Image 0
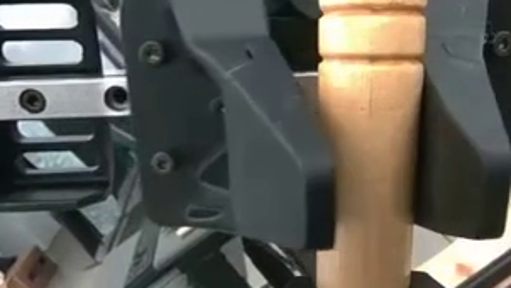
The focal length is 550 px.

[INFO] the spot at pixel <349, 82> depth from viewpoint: 8 centimetres.
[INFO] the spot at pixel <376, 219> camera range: 9 centimetres.
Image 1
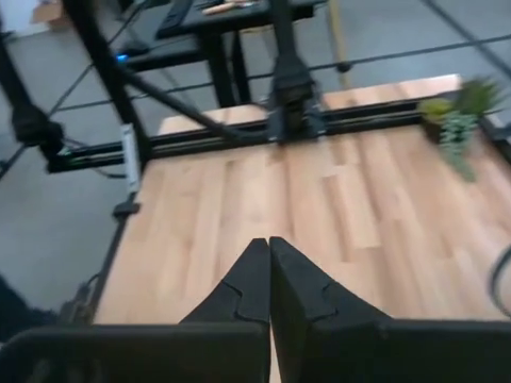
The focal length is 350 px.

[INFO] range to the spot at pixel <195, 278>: 57 centimetres.
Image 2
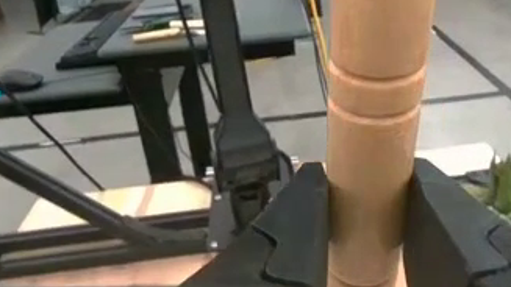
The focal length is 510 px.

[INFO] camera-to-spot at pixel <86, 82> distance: 118 centimetres.
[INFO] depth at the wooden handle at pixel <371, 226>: 10 centimetres.
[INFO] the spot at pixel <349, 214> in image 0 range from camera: 9 centimetres.
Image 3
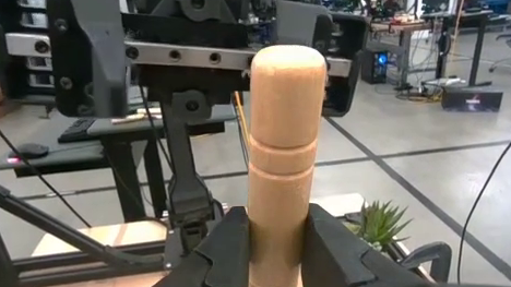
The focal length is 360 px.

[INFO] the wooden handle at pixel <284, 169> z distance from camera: 8 centimetres.
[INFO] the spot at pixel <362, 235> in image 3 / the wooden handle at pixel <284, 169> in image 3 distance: 58 centimetres.
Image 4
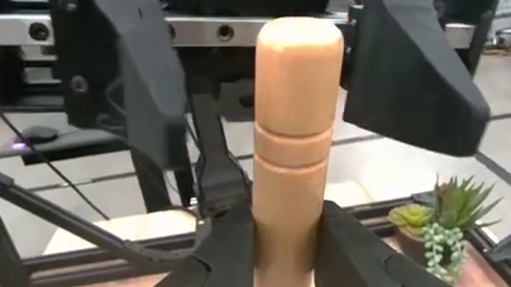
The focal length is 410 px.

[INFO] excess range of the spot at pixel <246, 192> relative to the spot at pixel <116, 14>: 53 centimetres.
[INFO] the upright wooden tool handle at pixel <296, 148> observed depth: 8 centimetres.
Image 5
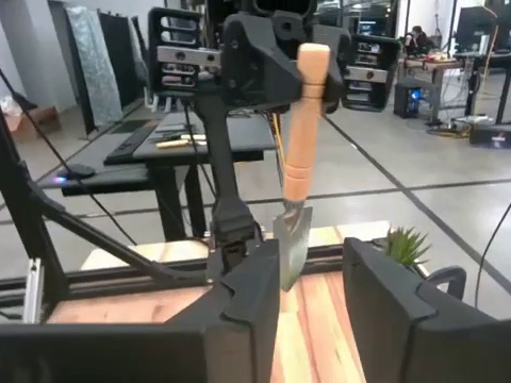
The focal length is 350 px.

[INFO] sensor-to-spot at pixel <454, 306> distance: 6 centimetres.
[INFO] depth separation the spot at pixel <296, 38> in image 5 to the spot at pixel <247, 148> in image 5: 88 centimetres.
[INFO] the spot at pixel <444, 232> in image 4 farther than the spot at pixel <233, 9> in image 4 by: 41 centimetres.
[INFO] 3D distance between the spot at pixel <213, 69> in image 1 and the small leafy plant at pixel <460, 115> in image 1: 82 centimetres.
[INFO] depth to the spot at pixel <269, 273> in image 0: 157 centimetres.
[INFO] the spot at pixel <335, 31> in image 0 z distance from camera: 9 centimetres.
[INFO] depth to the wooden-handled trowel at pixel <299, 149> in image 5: 20 centimetres.
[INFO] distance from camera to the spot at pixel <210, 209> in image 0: 13 centimetres.
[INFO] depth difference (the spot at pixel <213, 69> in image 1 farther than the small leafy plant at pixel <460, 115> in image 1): 56 centimetres.
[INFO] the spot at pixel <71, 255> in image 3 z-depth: 68 centimetres.
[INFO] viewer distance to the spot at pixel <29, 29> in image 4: 13 centimetres.
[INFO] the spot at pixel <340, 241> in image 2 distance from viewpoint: 10 centimetres.
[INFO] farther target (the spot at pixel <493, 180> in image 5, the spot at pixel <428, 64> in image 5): The spot at pixel <428, 64> in image 5.
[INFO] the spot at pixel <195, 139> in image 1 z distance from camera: 84 centimetres.
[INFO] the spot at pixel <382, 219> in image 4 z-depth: 69 centimetres.
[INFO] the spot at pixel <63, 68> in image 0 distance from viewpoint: 15 centimetres.
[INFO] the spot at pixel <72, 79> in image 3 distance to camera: 15 centimetres.
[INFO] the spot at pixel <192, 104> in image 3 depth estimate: 20 centimetres.
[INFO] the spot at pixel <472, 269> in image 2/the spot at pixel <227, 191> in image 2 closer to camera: The spot at pixel <472, 269> in image 2.
